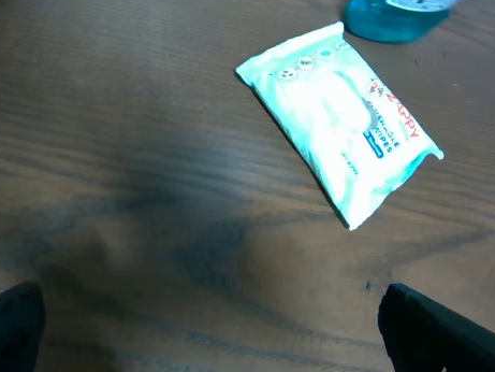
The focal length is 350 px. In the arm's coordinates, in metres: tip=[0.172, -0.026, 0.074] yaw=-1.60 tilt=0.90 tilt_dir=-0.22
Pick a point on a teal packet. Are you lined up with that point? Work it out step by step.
Teal packet: pixel (363, 144)
Going straight down, the gripper lands at: (166, 318)
Gap right in the image ≈ 0.105 m
Gap up in the image ≈ 0.094 m
Image right, in the arm's axes = (cos(yaw), sin(yaw)) = (cos(-1.60), sin(-1.60)) = (-0.029, -1.000)
Image up, in the arm's axes = (-sin(yaw), cos(yaw)) = (1.000, -0.029)
Move = gap right · image right + gap up · image up = 0.105 · (-0.029, -1.000) + 0.094 · (1.000, -0.029) = (0.091, -0.108) m
Goal = tip + move = (0.172, -0.026) + (0.091, -0.108) = (0.263, -0.134) m
Length of the move = √(0.091² + (-0.108)²) = 0.141 m
Lined up (within 0.02 m)? 0.141 ≥ 0.02, so no
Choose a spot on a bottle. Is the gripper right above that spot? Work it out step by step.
Bottle: pixel (394, 12)
Going straight down, the gripper lands at: (166, 318)
Gap right in the image ≈ 0.159 m
Gap up in the image ≈ 0.219 m
Image right, in the arm's axes = (cos(yaw), sin(yaw)) = (cos(-1.60), sin(-1.60)) = (-0.029, -1.000)
Image up, in the arm's axes = (-sin(yaw), cos(yaw)) = (1.000, -0.029)
Move = gap right · image right + gap up · image up = 0.159 · (-0.029, -1.000) + 0.219 · (1.000, -0.029) = (0.214, -0.165) m
Goal = tip + move = (0.172, -0.026) + (0.214, -0.165) = (0.386, -0.191) m
Length of the move = √(0.214² + (-0.165)²) = 0.270 m
Lined up (within 0.02 m)? 0.270 ≥ 0.02, so no
